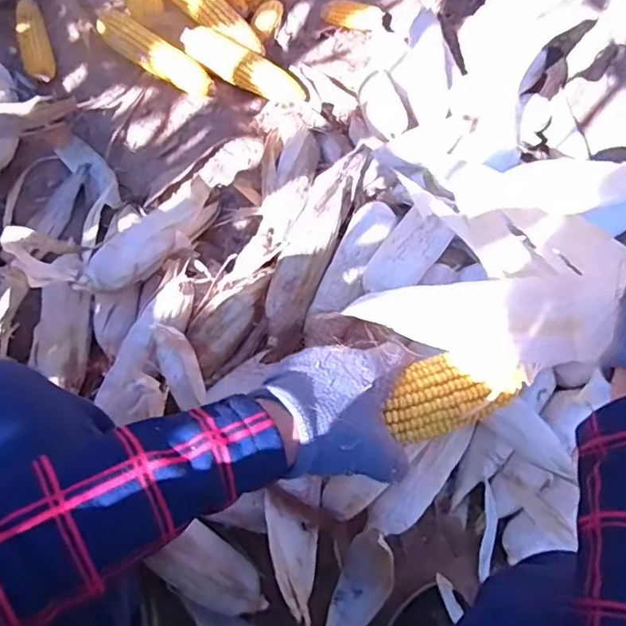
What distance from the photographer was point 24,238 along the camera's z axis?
563 millimetres

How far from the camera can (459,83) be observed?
0.78 metres

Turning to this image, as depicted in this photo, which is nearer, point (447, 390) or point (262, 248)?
point (447, 390)

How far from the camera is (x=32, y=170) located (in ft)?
2.60

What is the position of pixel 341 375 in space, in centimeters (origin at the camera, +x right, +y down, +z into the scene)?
(1.7, 3.8, 34.4)

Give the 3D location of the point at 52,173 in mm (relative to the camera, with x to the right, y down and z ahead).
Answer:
(-377, -203, 805)

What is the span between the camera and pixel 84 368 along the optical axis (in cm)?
67.5

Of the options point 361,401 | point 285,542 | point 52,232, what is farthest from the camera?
point 52,232

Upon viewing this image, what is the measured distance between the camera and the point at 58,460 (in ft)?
1.04

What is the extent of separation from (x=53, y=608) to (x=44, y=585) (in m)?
0.01

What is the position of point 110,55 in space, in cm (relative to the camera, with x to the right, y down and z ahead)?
(-30.4, -38.8, 83.0)

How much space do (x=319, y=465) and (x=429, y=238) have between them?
38.1 cm

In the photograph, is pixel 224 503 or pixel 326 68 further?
pixel 326 68

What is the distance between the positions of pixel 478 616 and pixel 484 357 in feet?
0.54

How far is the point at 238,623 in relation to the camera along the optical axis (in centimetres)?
64.9

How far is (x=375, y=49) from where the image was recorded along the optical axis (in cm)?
88.8

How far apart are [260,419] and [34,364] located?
455 mm

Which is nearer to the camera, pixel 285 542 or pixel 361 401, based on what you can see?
pixel 361 401

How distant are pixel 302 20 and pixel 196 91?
23.4 centimetres

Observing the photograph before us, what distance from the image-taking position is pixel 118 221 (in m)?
0.74

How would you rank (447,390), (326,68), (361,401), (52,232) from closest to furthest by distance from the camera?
1. (361,401)
2. (447,390)
3. (52,232)
4. (326,68)

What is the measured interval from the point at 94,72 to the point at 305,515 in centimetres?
69.7

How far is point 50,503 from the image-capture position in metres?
0.26
